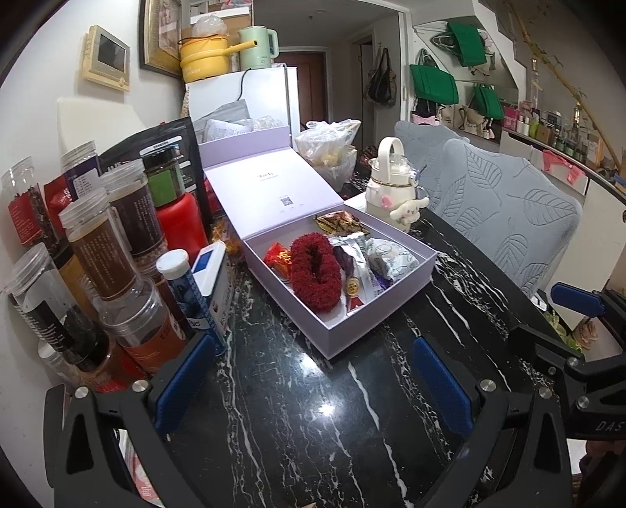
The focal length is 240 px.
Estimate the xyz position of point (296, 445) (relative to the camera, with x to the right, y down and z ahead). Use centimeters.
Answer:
(-1.5, 17.9, 18.8)

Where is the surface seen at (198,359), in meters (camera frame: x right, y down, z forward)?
(-0.050, 0.042, 0.091)

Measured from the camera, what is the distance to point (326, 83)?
2985 mm

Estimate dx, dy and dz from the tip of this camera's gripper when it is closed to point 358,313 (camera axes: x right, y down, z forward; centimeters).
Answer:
(5.2, 2.0, 12.6)

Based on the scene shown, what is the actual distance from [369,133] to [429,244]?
2.855 m

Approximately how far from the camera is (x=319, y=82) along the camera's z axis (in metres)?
3.052

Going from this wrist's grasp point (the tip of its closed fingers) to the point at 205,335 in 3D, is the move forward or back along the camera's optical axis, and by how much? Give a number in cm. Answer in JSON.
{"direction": "back", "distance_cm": 2.7}

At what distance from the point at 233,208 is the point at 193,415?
33.5cm

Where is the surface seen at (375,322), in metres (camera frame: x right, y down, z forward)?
(0.082, 0.074, 0.295)

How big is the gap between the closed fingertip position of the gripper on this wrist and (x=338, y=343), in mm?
146

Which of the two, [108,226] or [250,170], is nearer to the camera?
[108,226]

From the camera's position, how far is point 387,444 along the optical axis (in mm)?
181

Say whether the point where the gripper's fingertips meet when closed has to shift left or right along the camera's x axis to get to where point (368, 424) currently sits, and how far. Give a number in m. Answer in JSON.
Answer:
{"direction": "right", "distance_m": 0.058}

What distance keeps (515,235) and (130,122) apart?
3.249ft

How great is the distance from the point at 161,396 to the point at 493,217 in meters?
0.649

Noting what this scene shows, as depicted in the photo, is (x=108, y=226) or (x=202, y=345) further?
(x=108, y=226)

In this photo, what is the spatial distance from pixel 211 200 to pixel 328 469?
49.1 cm

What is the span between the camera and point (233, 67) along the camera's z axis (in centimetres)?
85.0

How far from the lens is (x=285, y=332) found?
0.997ft

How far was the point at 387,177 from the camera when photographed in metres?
0.373

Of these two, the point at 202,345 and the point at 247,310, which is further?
the point at 247,310

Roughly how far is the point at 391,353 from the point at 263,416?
167mm

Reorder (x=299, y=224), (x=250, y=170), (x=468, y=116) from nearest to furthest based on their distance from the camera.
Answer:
(x=299, y=224) < (x=250, y=170) < (x=468, y=116)

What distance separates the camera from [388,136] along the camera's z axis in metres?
2.045

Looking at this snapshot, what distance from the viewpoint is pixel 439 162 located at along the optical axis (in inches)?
23.18

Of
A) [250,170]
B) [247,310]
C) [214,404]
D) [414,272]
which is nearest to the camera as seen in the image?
[214,404]

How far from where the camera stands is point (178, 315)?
0.929 ft
